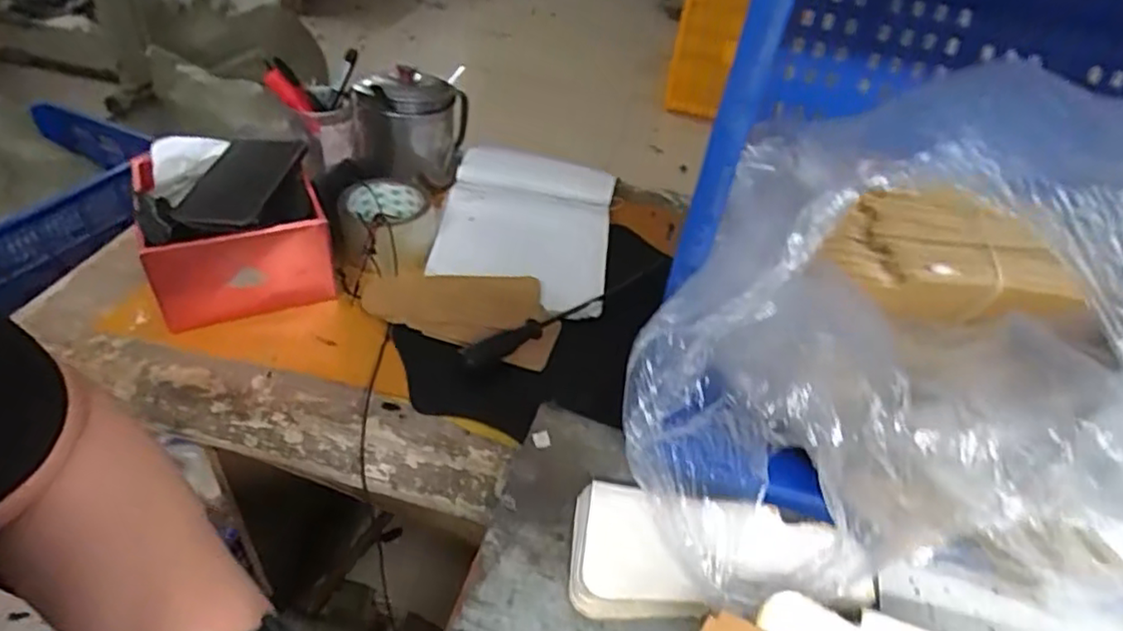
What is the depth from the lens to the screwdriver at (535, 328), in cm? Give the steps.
Opposite edges: (462, 358), (661, 266)
True size parallel to the image plane ~ 22.1 cm
Size in pixels = sqrt((661 - 462)**2 + (358 - 266)**2) = 219 px
Focal length ~ 660 px
Depth = focal length * true size / size in pixels = 660 * 22.1 / 219 = 66.6 cm
